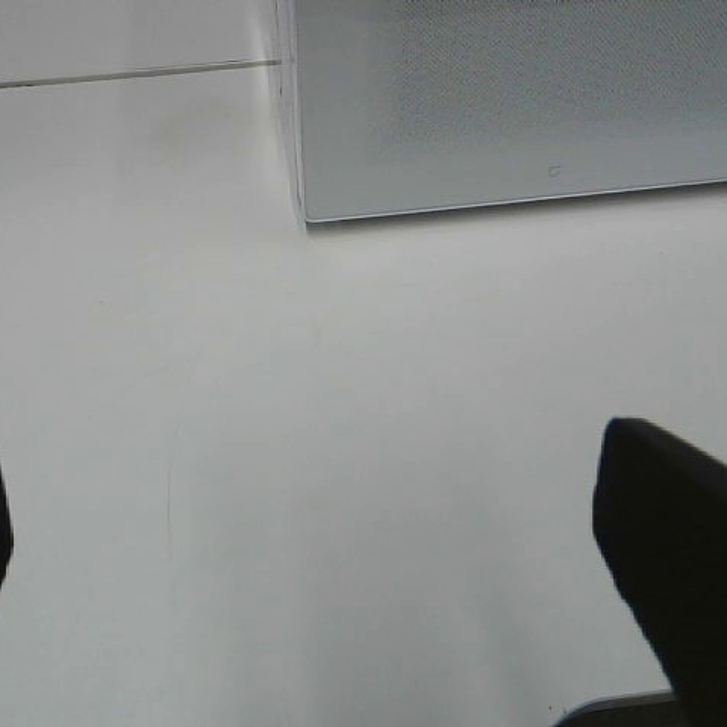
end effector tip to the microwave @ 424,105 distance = 39 centimetres.
